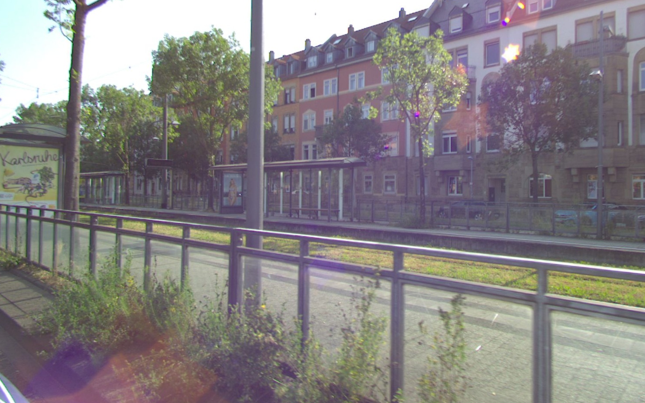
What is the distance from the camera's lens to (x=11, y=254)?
278 inches

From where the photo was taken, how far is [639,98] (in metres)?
27.1

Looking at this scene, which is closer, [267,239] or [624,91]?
[267,239]

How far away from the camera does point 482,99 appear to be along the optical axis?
2414cm

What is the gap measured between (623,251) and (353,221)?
35.3ft

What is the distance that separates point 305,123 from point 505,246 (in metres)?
41.2

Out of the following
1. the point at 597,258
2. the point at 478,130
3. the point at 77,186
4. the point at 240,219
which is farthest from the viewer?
the point at 478,130

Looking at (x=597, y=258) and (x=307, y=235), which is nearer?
(x=597, y=258)

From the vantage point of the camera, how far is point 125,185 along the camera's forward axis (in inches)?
1322

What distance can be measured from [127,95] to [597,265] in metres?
32.6

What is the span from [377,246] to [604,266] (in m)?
5.58

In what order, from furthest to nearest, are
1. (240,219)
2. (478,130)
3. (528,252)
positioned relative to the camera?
(478,130), (240,219), (528,252)

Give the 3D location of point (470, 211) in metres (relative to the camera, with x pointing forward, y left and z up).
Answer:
(14.87, -5.17, -0.33)

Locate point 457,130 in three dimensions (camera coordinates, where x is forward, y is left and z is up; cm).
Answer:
(3528, -1134, 578)

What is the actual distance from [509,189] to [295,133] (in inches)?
1034

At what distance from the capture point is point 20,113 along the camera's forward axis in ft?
162

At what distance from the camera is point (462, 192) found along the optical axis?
41.0m

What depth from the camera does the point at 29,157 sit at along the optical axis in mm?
10355

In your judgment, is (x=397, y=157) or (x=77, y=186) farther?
(x=397, y=157)

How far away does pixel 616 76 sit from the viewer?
2737 centimetres

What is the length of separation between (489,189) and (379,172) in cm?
1127

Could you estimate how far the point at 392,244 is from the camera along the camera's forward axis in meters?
12.9

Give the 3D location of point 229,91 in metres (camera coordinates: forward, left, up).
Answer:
(23.63, 5.06, 5.85)
